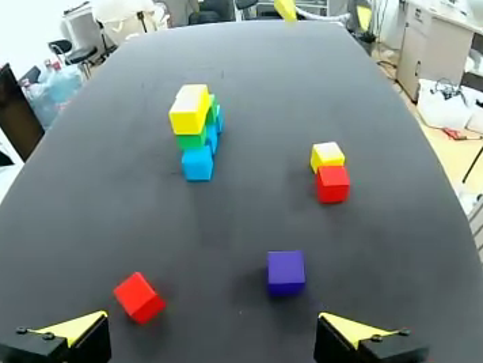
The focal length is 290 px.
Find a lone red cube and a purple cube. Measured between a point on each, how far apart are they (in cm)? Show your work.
Lone red cube: at (140, 295), depth ~ 23.6 cm
Purple cube: at (286, 272), depth ~ 23.1 cm
Difference in the image plane ~ 12.7 cm
Depth difference = 23.6 - 23.1 = 0.5 cm
Distance = sqrt(difference in the image plane**2 + depth difference**2) = sqrt(12.7**2 + 0.5**2) = 12.7 cm
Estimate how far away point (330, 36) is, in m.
0.61
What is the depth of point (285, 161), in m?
0.35
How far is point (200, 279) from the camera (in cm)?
27.0
